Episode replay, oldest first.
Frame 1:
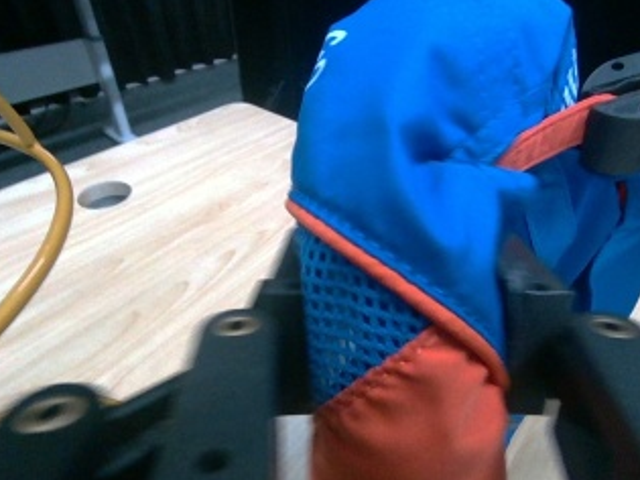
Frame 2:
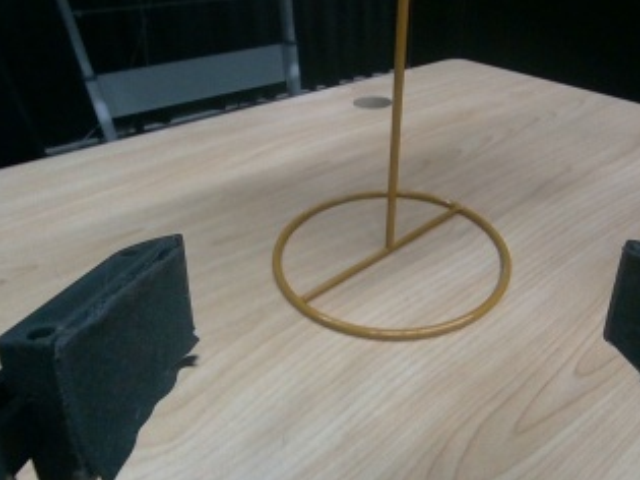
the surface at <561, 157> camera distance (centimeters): 40
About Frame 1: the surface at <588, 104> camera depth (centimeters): 10
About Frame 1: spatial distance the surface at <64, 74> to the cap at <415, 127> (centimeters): 182
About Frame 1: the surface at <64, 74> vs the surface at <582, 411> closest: surface at <582, 411>
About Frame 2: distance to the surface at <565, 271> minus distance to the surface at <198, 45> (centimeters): -158
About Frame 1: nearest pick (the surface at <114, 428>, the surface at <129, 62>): surface at <114, 428>
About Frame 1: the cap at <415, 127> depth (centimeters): 8
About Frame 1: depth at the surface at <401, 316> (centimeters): 7
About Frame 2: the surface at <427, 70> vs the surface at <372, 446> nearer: surface at <372, 446>
